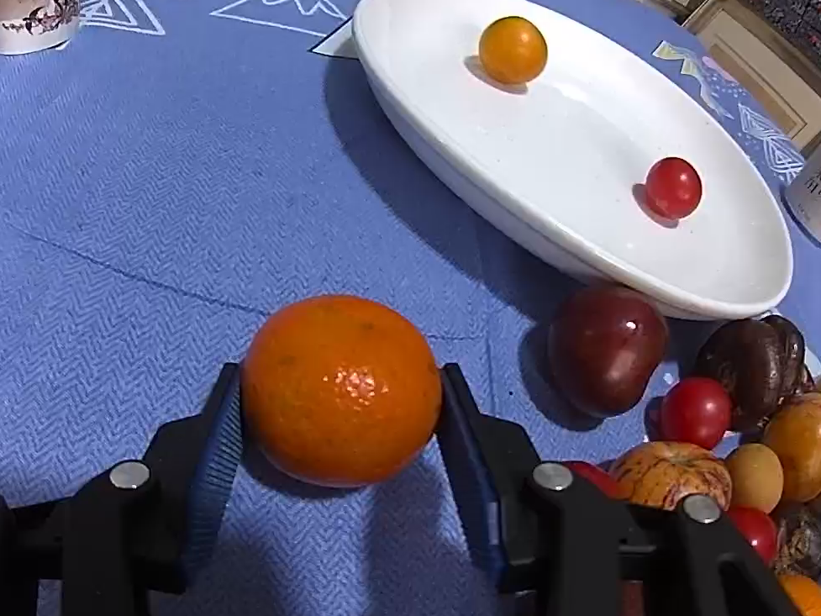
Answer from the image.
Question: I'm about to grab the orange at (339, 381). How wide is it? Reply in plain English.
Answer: Just about 0.042 m.

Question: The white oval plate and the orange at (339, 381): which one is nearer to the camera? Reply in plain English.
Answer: the orange

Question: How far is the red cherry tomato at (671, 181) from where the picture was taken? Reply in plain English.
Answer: 0.207 m.

